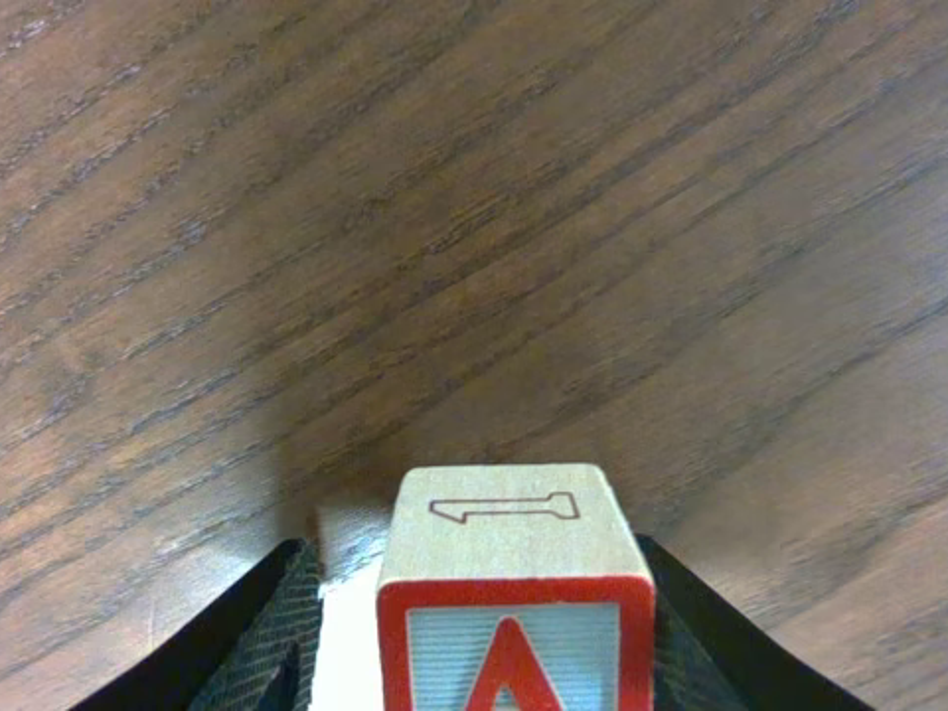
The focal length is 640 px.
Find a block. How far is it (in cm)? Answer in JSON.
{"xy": [514, 589], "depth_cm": 6.7}
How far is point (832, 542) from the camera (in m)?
0.10
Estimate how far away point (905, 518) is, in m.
0.10
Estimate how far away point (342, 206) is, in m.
0.09
